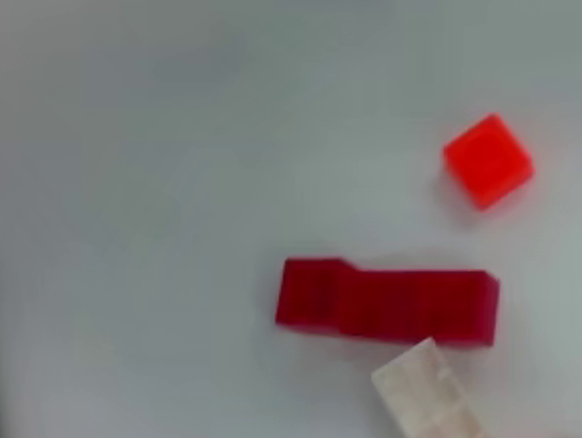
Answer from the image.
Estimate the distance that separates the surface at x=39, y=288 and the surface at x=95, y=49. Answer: Somewhere around 6.4 cm.
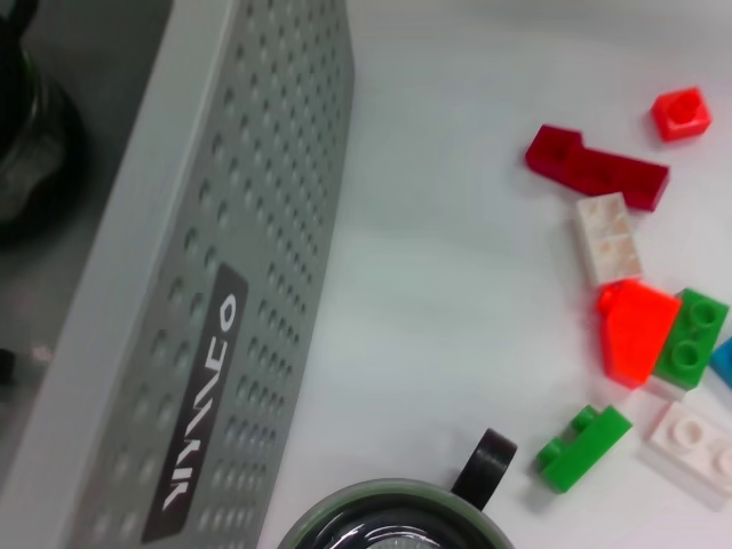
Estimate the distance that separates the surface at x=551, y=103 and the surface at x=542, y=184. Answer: Somewhere around 3.5 cm.
